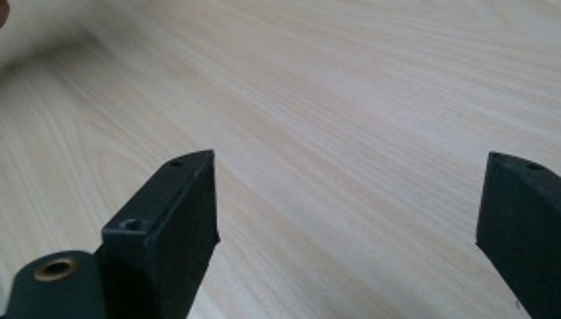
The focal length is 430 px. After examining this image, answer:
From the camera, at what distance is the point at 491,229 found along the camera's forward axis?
93 millimetres

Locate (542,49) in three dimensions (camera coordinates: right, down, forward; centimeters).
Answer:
(10.7, -4.5, 16.6)

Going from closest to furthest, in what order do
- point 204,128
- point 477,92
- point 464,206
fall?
point 464,206, point 477,92, point 204,128

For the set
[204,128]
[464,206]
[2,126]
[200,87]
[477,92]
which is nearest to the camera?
[464,206]

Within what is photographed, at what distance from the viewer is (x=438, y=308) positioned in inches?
4.91

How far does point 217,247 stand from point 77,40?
9.32 inches

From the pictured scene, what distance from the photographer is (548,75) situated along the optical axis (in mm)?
158

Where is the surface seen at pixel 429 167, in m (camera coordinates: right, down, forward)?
(0.055, 0.003, 0.153)

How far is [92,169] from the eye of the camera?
0.734ft

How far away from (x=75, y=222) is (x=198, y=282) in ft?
0.463

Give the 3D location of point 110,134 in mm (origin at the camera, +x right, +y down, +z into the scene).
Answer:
(-92, -14, 237)

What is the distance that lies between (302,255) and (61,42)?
0.280 m

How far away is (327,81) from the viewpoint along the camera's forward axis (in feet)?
0.655

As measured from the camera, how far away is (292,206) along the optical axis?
0.542 ft

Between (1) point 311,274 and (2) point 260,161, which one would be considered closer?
(1) point 311,274

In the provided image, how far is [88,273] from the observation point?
0.063 m

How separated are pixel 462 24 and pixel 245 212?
0.130m

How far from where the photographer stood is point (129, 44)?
292 mm

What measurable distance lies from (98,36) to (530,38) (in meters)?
0.282

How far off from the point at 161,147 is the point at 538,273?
177 millimetres

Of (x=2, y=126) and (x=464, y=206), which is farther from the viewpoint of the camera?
(x=2, y=126)

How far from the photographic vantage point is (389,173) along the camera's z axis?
6.22 inches

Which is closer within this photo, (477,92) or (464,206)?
(464,206)
